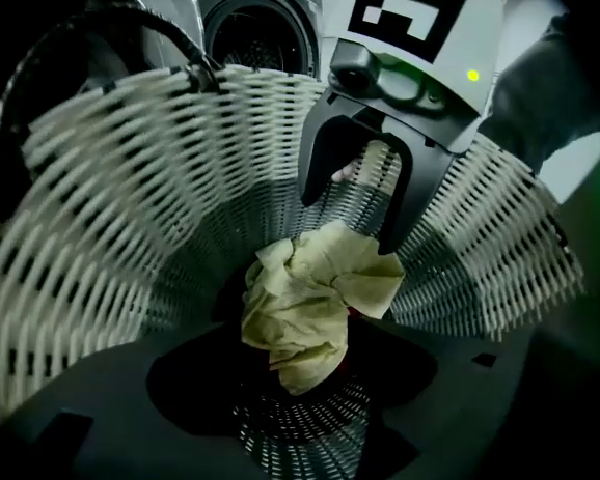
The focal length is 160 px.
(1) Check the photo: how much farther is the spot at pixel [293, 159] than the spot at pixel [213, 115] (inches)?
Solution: 4.0
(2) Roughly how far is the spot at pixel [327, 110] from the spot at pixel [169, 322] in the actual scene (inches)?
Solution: 9.4
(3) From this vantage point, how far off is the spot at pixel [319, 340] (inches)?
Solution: 8.9
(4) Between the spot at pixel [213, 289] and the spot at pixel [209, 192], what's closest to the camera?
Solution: spot at pixel [209, 192]
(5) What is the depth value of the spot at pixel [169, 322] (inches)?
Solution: 4.6
